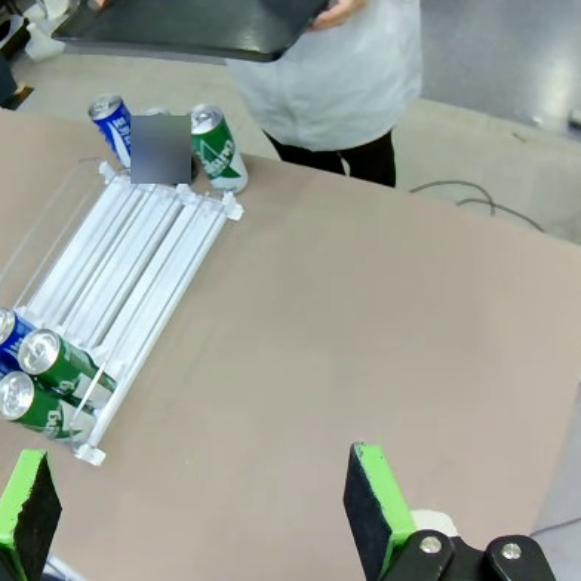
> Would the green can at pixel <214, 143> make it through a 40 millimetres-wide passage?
nope
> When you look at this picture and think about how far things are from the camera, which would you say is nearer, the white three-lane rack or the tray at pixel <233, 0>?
the tray
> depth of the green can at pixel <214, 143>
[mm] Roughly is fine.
roughly 646 millimetres
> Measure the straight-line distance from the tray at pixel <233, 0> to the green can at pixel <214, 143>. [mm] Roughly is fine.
roughly 191 millimetres
